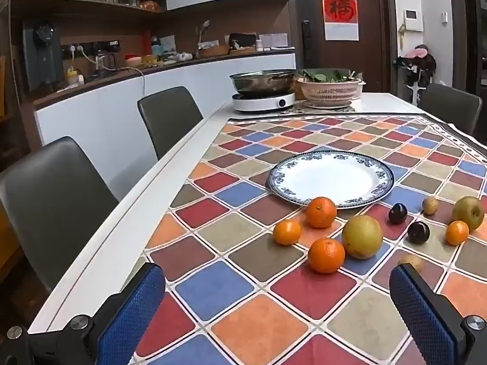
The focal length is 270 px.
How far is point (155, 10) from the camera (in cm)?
172.2
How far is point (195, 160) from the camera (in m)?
0.616
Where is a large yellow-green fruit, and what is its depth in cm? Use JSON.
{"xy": [363, 235], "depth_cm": 28.1}
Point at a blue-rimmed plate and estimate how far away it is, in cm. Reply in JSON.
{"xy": [355, 180], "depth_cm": 46.6}
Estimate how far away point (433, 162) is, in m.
0.517
